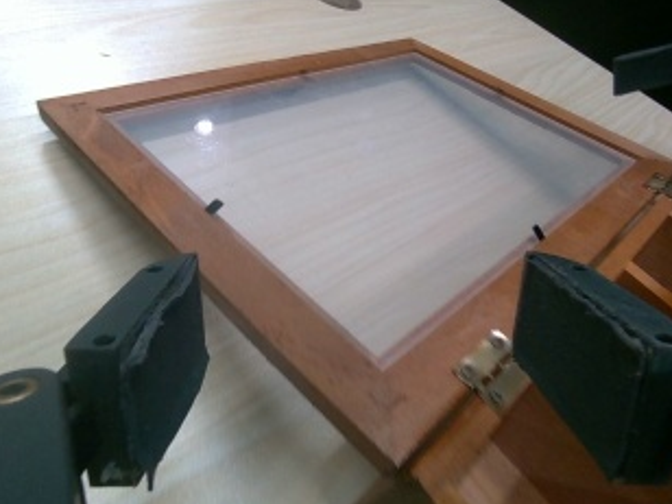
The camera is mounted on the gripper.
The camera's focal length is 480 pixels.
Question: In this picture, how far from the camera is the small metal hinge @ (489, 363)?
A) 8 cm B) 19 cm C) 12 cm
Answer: C) 12 cm

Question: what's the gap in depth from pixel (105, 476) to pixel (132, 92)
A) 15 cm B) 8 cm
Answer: A) 15 cm

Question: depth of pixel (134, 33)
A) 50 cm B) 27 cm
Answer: B) 27 cm

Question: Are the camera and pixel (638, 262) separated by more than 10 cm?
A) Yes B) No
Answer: A) Yes

